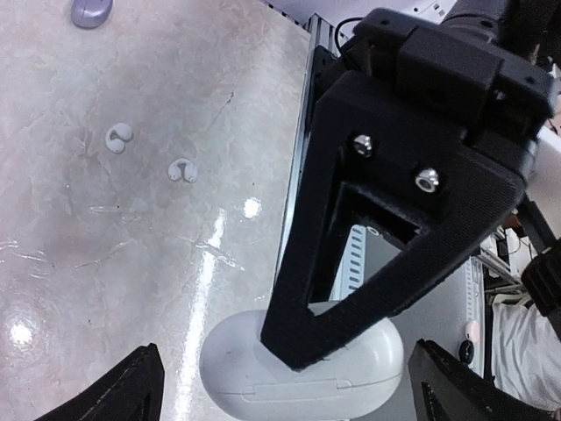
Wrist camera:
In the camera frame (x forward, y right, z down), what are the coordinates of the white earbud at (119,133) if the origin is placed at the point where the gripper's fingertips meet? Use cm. 15.5, -14.8, -12.1
